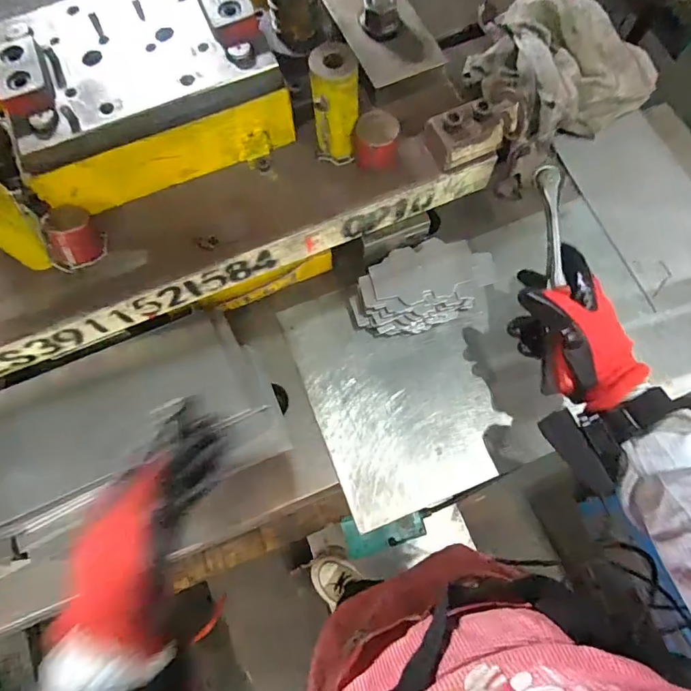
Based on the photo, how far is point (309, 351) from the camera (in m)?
0.56

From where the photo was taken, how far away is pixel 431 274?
531 mm

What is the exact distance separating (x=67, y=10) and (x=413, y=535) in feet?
3.80

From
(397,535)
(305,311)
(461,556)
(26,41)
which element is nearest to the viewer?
(26,41)

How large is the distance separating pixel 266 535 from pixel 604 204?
1.02 meters

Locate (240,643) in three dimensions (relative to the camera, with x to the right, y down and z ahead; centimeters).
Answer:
(-26.2, 74.7, 123.1)

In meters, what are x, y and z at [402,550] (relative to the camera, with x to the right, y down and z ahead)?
(0.144, 0.517, 1.240)

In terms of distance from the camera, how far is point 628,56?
629mm

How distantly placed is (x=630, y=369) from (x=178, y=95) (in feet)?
1.44

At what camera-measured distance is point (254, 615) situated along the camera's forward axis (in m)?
1.24

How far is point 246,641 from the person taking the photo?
1.23 meters

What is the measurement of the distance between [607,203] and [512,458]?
13.30 inches

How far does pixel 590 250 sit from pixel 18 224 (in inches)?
23.54

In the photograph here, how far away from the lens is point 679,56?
2095 mm

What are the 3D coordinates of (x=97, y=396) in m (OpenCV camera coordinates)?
(-0.273, 0.056, 0.541)

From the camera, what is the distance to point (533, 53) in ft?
2.06

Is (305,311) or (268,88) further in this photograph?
(305,311)

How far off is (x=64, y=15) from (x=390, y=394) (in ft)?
1.55

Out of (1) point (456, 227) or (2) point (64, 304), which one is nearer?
(2) point (64, 304)

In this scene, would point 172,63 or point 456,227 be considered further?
point 456,227

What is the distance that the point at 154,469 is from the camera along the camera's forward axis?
32.4cm

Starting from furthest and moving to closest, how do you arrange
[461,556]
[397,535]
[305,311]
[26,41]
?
[397,535], [461,556], [305,311], [26,41]

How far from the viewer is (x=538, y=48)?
24.70 inches
